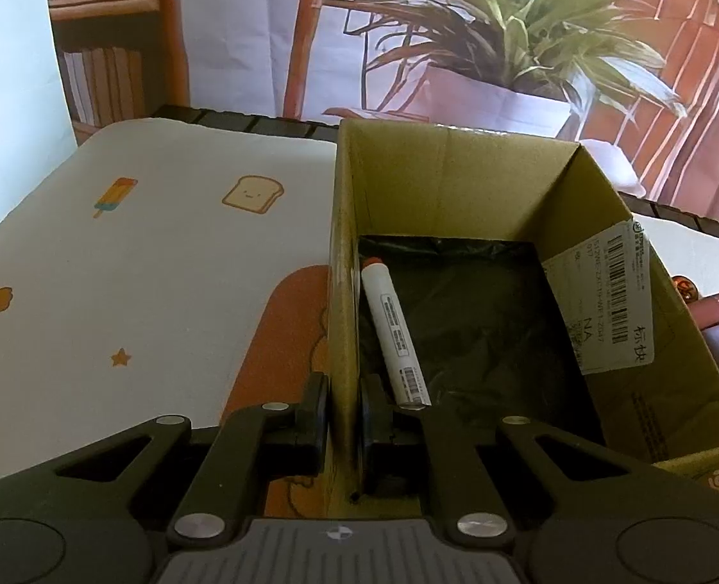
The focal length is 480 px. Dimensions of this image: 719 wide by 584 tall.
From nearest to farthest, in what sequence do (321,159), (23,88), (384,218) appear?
(384,218), (321,159), (23,88)

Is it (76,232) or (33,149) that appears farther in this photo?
(33,149)

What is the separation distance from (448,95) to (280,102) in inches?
6.84

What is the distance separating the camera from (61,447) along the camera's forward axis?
0.20 m

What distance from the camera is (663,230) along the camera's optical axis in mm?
390

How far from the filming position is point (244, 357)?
259 mm

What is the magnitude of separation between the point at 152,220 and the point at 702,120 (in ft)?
1.66

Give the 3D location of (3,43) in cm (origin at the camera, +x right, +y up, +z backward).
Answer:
(-70.4, 48.6, -65.3)

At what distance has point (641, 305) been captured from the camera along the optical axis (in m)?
0.20

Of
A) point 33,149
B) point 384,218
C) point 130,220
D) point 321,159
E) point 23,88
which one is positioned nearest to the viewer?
point 384,218

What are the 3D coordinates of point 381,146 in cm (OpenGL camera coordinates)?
(1.3, 8.1, -25.8)

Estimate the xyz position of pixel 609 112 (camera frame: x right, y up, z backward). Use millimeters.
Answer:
(239, 167, -386)

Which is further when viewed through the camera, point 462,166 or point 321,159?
point 321,159

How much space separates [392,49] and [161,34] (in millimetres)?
240

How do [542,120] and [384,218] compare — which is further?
[542,120]

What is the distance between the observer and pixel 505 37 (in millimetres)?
363

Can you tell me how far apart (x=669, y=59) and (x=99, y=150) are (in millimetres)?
541

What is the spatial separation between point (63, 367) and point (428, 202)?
240 millimetres

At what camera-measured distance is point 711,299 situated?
296 millimetres

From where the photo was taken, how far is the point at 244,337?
26.8 centimetres

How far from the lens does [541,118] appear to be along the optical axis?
0.41 m

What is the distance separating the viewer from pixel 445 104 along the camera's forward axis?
0.42 meters

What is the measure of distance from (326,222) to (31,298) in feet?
0.72
